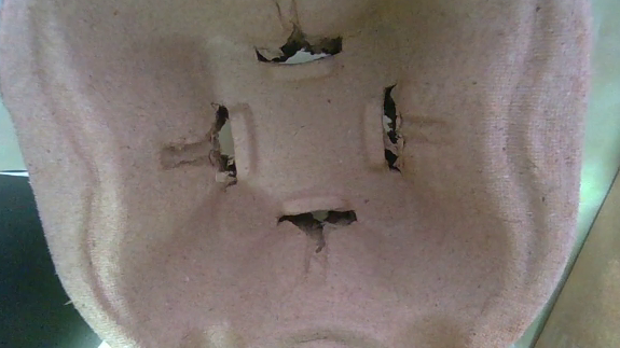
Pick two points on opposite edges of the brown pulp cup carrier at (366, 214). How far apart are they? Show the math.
Real size ≈ 10.3 cm
Opposite edges: (40, 214), (576, 214)
Size in the image = 576 − 40 = 536 px
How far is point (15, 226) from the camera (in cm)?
10.1
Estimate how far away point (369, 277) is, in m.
0.103
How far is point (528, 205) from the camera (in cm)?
7.9
